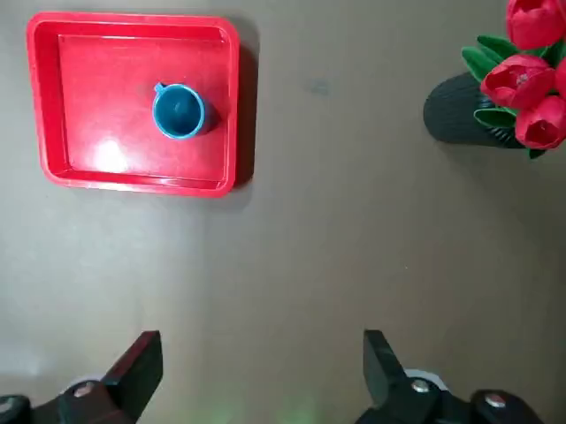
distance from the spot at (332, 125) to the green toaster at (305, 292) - not in frame
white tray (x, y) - no white tray in view
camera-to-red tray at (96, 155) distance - 58.1 centimetres
